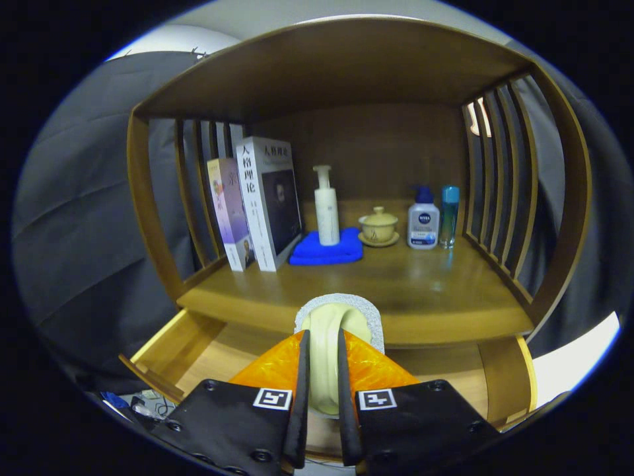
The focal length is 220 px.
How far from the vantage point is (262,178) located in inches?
13.37

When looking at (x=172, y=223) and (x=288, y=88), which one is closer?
(x=288, y=88)

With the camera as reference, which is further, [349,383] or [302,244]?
[302,244]

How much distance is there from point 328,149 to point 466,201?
1.152ft

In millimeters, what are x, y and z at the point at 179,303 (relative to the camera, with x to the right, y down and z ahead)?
(-235, 122, 297)

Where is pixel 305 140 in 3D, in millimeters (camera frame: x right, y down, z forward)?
(-31, -270, 474)

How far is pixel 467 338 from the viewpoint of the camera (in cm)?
16.4

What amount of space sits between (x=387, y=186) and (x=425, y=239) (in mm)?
168

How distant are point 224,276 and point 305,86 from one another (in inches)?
16.75

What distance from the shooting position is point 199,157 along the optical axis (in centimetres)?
35.2

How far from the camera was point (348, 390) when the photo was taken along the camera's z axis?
0.066 metres

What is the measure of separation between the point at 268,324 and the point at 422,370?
0.232 metres

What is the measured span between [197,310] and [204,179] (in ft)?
0.907

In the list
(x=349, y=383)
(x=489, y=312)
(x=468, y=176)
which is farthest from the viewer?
(x=468, y=176)

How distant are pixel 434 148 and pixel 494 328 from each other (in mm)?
425

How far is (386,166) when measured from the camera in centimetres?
44.7

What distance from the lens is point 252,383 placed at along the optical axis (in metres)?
0.072

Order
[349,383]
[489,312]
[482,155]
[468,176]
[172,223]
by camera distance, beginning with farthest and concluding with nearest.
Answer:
[172,223] → [468,176] → [482,155] → [489,312] → [349,383]

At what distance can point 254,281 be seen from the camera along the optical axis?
35.0 centimetres

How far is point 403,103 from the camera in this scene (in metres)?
0.374

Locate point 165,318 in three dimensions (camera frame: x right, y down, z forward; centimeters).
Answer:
(-65.3, 37.8, 69.2)

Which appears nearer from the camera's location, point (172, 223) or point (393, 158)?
point (393, 158)

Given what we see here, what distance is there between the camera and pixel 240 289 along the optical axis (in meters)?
0.328
